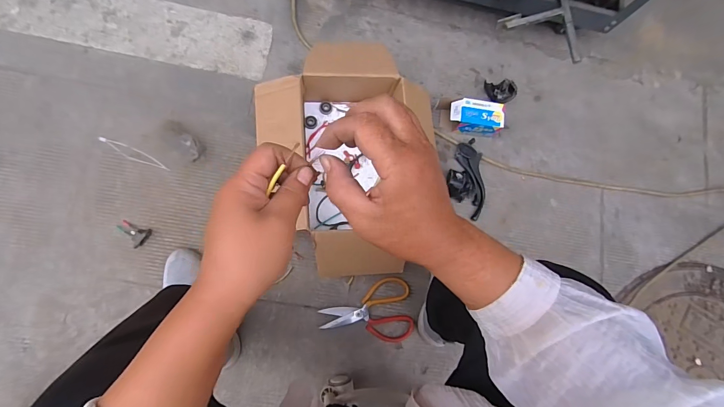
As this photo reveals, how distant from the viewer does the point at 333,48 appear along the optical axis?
0.73 meters

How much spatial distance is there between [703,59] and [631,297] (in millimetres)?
677

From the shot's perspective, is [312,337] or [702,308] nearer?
[312,337]

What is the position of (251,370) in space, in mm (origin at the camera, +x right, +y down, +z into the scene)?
(-229, 346, 723)

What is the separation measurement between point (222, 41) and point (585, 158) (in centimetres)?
94.5

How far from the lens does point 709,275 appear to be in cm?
84.4

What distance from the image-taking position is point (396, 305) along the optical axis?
78.5 cm

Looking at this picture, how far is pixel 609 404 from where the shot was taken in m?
0.25

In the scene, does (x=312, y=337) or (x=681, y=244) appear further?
(x=681, y=244)

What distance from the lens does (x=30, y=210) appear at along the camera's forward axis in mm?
719

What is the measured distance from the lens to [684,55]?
964 millimetres

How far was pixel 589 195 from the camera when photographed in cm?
86.2

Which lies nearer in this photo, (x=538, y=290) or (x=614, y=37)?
(x=538, y=290)

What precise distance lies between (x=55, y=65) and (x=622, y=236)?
1.36 m

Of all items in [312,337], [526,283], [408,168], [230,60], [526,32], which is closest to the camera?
[408,168]

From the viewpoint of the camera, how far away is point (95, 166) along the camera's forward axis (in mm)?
761

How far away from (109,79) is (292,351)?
717 mm

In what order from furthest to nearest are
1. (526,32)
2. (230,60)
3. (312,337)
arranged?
(526,32)
(230,60)
(312,337)

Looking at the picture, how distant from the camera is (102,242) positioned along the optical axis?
2.397 ft

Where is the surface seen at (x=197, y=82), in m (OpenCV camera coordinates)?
(-0.381, -0.281, 0.810)

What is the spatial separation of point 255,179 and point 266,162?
0.053ft

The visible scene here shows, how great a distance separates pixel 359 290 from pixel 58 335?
61.0cm

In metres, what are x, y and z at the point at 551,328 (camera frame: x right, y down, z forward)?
(0.137, 0.090, 0.252)
